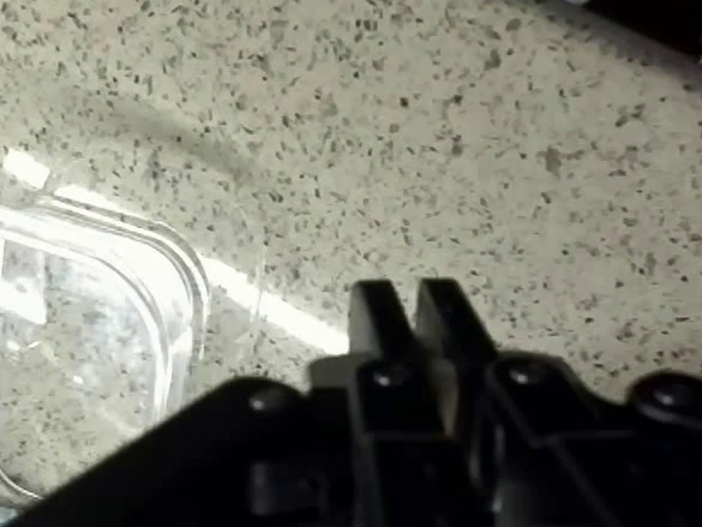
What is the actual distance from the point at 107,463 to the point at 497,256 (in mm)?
250

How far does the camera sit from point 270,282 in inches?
14.30

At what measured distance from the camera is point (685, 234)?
32.3 centimetres

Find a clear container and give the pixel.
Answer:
(69, 340)

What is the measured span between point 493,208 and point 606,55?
0.065m

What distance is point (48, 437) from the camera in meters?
0.418

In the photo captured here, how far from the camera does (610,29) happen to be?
31.3cm

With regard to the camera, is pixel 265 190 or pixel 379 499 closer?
pixel 379 499

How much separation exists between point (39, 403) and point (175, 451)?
33.3 cm

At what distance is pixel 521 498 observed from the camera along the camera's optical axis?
0.122 metres

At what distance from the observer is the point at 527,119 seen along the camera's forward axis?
32.1cm

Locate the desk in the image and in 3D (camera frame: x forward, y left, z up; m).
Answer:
(322, 124), at (0.336, 0.011, 0.053)

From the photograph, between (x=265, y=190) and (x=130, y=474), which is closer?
(x=130, y=474)

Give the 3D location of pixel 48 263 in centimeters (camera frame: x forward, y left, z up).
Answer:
(38.4, 13.6, 0.0)

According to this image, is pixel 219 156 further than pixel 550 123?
Yes

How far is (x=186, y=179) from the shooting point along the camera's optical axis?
14.00 inches

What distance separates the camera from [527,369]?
0.447 feet

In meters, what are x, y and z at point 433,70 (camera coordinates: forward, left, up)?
(0.321, -0.029, 0.070)

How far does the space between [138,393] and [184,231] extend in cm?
8.4
